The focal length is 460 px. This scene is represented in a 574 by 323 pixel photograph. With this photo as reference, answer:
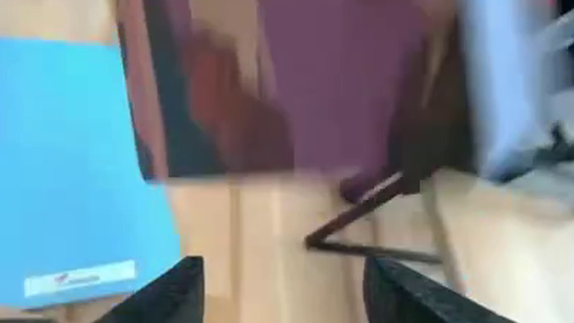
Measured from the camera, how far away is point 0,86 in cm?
33.8

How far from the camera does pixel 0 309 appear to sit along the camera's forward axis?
26.3 cm

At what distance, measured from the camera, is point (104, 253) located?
316 millimetres

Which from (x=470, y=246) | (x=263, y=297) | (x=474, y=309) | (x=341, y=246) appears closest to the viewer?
(x=474, y=309)

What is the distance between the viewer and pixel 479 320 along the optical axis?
2.86 inches

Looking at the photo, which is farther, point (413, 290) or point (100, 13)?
point (100, 13)

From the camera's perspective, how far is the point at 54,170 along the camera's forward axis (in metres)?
0.328

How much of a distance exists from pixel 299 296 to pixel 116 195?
173 mm

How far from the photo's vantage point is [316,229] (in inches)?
17.28

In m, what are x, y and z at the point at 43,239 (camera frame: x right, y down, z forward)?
(-0.166, 0.053, 0.299)

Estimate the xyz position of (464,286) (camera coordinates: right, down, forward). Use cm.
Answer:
(10.8, 7.7, 28.8)

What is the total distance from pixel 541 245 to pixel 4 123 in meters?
0.408

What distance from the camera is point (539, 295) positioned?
1.059ft

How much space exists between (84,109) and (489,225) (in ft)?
1.047

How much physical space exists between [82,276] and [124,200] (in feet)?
0.224

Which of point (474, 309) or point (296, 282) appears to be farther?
point (296, 282)

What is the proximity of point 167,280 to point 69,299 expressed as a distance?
0.808ft

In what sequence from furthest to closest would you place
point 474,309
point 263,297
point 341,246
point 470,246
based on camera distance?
point 341,246, point 263,297, point 470,246, point 474,309

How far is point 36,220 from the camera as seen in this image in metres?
0.302

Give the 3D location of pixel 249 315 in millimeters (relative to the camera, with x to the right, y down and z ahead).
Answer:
(-30, 121, 355)

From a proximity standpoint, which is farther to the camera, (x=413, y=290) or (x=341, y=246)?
(x=341, y=246)

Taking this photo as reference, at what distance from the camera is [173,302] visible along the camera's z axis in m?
0.074

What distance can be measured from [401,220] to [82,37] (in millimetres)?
369
